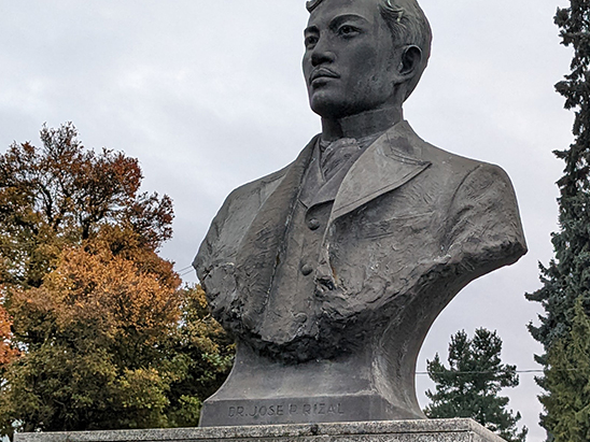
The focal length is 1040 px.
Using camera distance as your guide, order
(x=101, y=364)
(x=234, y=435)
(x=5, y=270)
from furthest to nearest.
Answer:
(x=5, y=270), (x=101, y=364), (x=234, y=435)

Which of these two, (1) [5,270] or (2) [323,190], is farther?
(1) [5,270]

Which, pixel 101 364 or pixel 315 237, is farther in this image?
pixel 101 364

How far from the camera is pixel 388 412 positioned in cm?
445

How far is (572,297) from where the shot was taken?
25270mm

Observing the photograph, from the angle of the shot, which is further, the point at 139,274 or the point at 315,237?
the point at 139,274

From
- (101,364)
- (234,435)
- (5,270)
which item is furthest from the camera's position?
(5,270)

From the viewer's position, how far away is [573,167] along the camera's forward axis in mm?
27115

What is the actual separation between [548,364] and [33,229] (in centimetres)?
1295

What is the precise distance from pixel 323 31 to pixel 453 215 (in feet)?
3.80

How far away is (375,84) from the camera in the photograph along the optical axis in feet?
16.8

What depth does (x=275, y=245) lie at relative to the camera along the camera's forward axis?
198 inches

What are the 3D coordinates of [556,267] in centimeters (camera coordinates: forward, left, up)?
(2599, -655, -116)

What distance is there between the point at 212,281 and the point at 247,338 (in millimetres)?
347

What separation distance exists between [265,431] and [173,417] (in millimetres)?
19010

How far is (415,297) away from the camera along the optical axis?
464cm

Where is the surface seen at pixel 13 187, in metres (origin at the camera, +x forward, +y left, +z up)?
(26.19, 7.03, 0.83)

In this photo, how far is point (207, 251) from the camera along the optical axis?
211 inches

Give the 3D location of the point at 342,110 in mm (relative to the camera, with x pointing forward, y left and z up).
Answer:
(5180, -239, 552)

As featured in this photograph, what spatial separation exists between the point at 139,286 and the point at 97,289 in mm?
911

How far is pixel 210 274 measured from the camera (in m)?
5.09

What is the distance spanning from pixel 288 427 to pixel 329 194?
1.22 m

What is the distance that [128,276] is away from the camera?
73.8ft
